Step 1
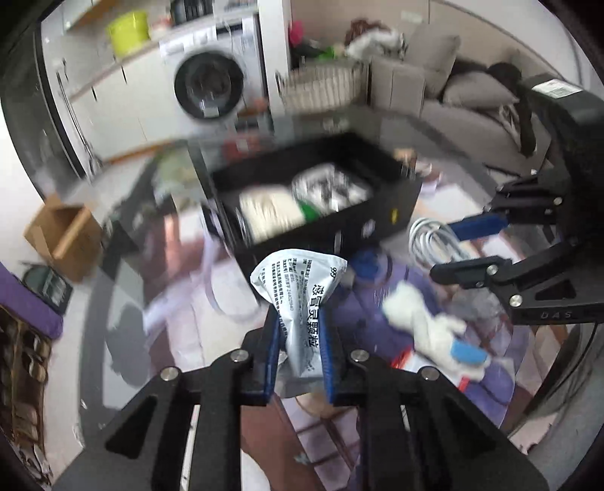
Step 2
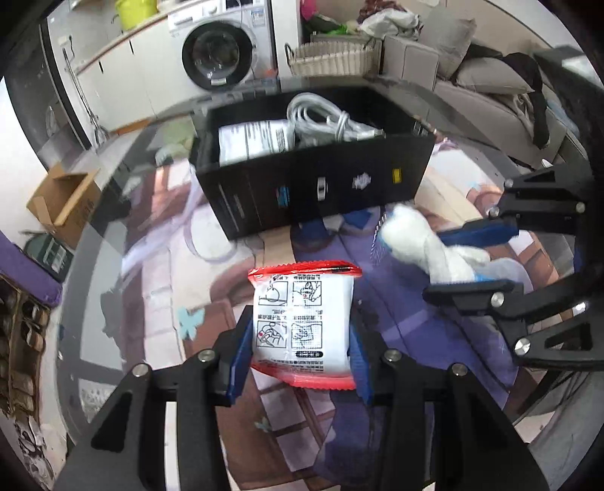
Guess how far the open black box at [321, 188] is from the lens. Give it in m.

0.165 metres

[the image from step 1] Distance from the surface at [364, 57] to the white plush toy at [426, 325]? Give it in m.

1.551 metres

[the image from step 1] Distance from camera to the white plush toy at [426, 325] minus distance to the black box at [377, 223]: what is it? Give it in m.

-0.043 metres

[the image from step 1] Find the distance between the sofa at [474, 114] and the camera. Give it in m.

0.853 metres

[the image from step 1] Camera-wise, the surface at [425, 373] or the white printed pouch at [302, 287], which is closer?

The surface at [425, 373]

